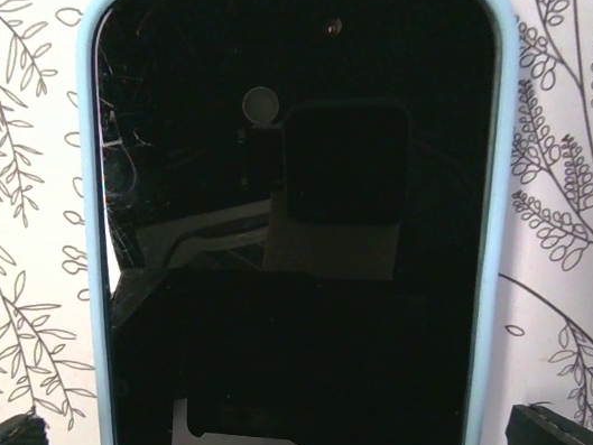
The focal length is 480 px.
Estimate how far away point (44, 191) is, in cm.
10.2
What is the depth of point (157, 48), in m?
0.087
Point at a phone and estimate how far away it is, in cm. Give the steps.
Position in the image: (297, 118)
Edge pixels: (87, 262), (498, 262)
Apparent size = 498 − 87 = 411 px
Physical size ≈ 8.1 cm
Distance = focal length × physical size ÷ apparent size = 480 × 8.1 ÷ 411 = 9.5 cm
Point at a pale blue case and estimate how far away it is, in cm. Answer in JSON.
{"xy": [92, 142], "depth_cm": 9.3}
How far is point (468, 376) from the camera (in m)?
0.096
